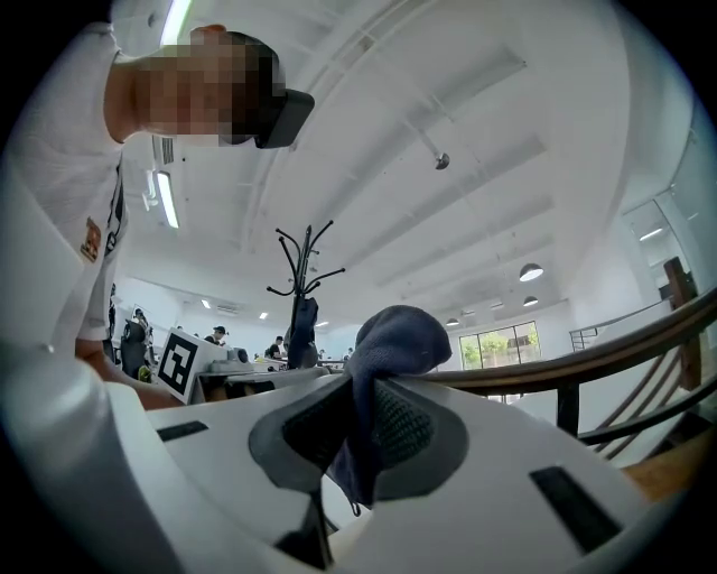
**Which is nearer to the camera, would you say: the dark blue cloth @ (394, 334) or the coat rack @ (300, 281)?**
Going with the dark blue cloth.

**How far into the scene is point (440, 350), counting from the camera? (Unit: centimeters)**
It's 10.8 centimeters away.

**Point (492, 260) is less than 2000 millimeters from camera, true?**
no

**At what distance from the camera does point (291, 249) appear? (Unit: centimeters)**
413.7 centimeters, roughly.

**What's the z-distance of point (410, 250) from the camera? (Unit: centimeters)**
Roughly 452.1 centimeters from the viewpoint.

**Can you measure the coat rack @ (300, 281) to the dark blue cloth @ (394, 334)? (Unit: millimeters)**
743 millimeters

